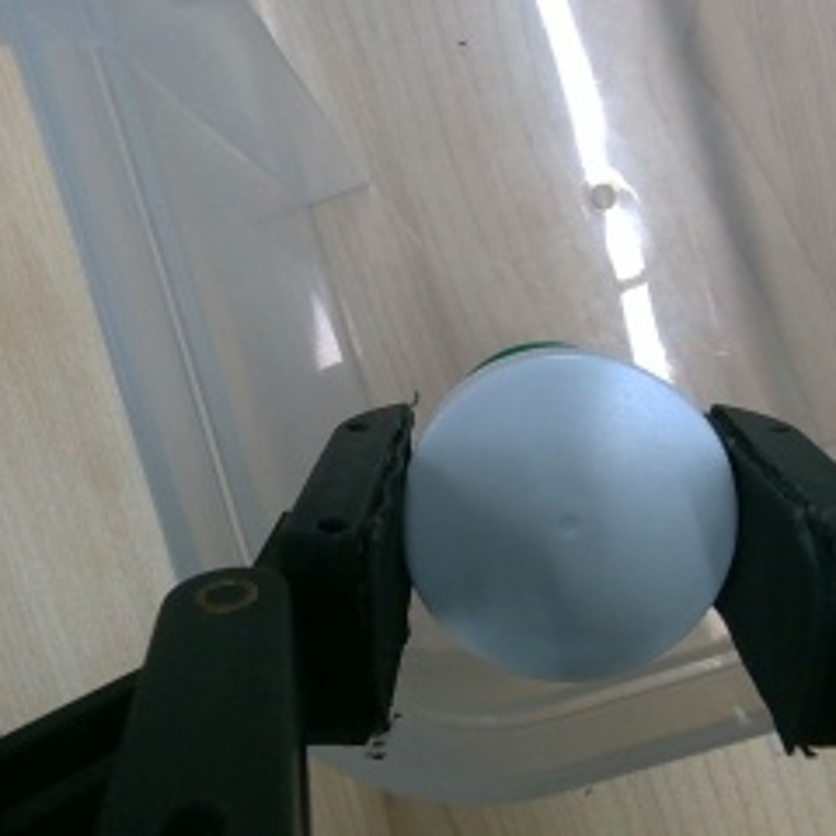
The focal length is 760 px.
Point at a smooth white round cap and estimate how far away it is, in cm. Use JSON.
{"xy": [569, 534], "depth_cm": 8.6}
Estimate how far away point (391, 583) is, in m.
0.08
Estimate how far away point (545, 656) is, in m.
0.09
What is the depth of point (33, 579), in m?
0.19
